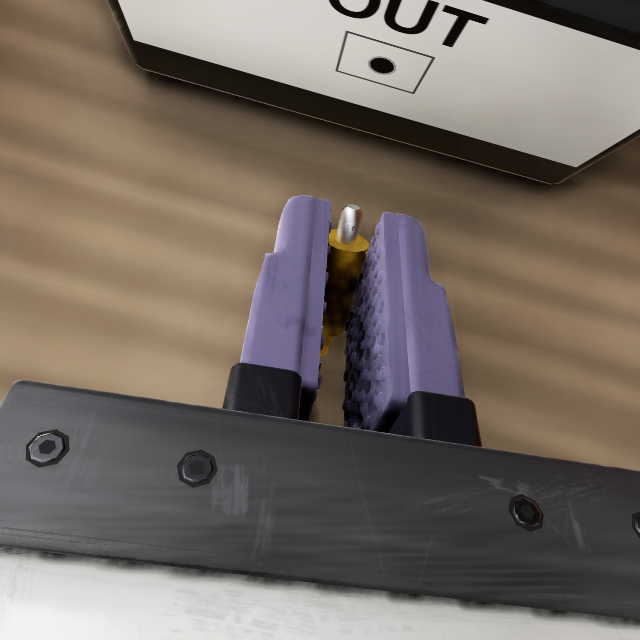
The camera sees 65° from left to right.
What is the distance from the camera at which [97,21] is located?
174 millimetres

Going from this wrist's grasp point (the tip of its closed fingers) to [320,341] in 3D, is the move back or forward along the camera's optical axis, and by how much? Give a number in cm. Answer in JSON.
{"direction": "back", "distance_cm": 4.3}

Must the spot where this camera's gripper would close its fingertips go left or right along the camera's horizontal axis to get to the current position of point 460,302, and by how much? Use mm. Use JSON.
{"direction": "right", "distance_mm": 46}

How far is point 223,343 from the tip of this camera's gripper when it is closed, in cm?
6.0

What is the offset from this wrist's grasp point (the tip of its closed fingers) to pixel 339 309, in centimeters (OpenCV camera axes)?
(0.0, 1.2, 0.2)

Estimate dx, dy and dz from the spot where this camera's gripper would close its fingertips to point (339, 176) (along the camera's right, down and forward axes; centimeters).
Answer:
(0.2, -3.7, 5.0)

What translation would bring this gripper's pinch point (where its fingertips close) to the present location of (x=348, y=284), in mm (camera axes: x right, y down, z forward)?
(2, 6, -2)

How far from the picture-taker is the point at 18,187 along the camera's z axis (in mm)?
167

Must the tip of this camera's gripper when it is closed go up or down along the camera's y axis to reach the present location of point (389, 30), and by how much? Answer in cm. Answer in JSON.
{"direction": "up", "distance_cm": 5.7}

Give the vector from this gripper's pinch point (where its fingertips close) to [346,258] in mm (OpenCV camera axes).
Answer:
(1, 0, -7)

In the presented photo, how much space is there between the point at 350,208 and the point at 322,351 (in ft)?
0.142

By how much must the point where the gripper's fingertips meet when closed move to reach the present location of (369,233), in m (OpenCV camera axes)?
(0.013, -0.016, 0.049)

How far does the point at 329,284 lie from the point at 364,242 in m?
0.014

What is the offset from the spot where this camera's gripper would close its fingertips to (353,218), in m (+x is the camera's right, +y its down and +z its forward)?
(0.003, -0.010, -0.009)

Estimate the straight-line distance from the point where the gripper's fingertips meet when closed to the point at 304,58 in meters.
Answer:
0.062

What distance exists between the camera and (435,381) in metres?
0.085

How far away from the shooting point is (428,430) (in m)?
0.078

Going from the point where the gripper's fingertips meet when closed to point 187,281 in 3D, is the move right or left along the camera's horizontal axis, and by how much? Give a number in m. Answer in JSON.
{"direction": "left", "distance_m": 0.051}

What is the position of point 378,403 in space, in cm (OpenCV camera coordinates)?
(1.0, 1.5, 8.8)
